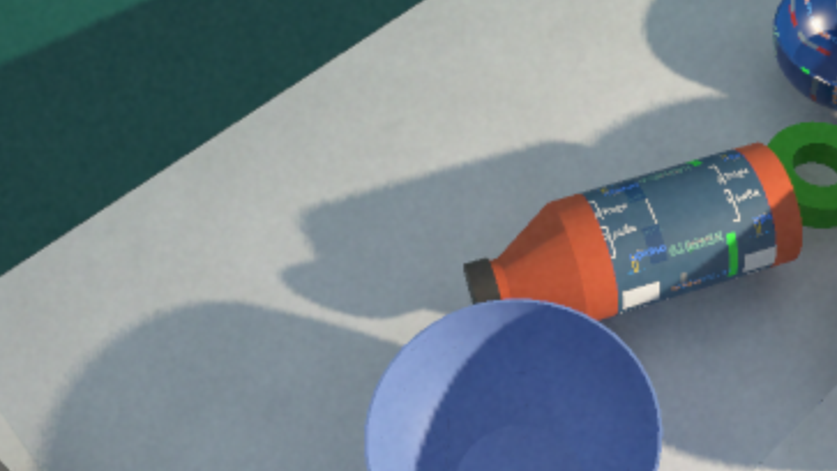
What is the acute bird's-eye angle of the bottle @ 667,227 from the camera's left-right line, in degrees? 15
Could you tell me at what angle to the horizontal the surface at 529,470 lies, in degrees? 0
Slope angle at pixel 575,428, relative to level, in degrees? 39
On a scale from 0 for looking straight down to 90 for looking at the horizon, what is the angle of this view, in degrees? 36
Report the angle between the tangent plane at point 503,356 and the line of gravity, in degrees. 28
